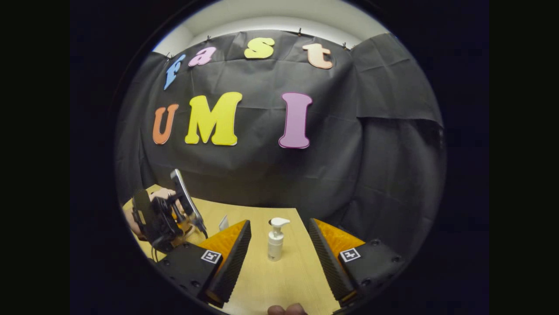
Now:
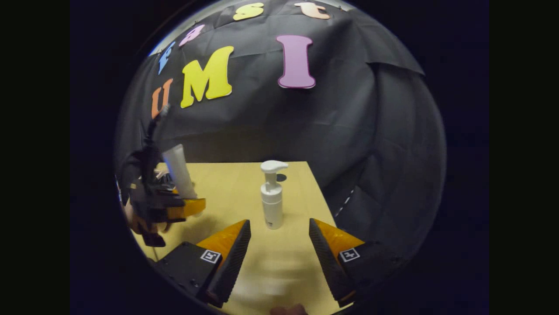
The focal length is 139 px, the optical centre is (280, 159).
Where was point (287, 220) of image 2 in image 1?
[285, 254]
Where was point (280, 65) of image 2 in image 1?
[282, 125]
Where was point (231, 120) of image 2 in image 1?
[234, 169]
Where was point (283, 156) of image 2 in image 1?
[276, 203]
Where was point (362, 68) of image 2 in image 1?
[353, 123]
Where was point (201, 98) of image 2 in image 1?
[207, 141]
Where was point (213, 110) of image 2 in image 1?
[217, 156]
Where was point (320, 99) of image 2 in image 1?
[312, 156]
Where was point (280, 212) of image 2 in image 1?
[281, 249]
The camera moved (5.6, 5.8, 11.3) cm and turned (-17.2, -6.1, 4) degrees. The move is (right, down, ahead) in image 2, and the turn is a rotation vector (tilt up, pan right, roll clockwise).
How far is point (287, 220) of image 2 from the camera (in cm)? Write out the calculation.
Match in image 1: (285, 254)
Lens distortion: too large to triangulate
Depth ≈ 31.4 cm
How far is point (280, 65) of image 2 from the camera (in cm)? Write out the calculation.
Match in image 1: (282, 125)
Lens distortion: too large to triangulate
Depth ≈ 44.6 cm
